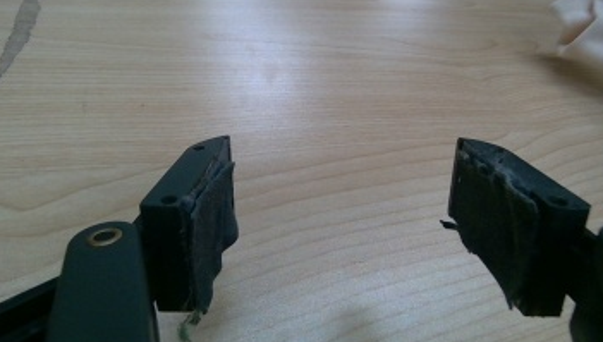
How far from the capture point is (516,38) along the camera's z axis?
29.0 cm

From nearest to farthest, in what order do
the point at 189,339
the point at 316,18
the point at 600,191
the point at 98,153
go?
the point at 189,339, the point at 98,153, the point at 600,191, the point at 316,18

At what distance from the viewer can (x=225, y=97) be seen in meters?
0.177

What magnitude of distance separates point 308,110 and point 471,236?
0.358ft

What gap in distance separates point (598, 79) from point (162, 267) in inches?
12.90

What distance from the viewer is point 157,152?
0.148m

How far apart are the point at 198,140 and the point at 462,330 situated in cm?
12.2

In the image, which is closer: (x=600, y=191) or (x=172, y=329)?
(x=172, y=329)

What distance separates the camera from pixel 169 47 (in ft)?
0.640

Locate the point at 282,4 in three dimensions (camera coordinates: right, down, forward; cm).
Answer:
(-1.3, -11.4, 25.1)

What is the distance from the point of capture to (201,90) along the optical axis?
0.178m

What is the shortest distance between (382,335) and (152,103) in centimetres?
13.2

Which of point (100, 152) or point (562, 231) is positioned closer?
point (562, 231)

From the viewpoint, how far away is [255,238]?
0.435ft

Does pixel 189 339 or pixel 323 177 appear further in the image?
pixel 323 177

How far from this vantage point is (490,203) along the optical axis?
0.271ft

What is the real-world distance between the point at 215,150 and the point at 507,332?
115 mm

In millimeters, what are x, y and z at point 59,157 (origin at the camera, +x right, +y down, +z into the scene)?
(-90, -5, 138)

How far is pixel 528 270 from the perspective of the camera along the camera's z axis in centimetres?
7.1

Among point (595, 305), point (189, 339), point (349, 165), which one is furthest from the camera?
point (349, 165)

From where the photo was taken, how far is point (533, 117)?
0.218 metres

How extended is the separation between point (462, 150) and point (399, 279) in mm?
58

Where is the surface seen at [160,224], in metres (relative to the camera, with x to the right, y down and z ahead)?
(-0.025, 0.010, 0.068)
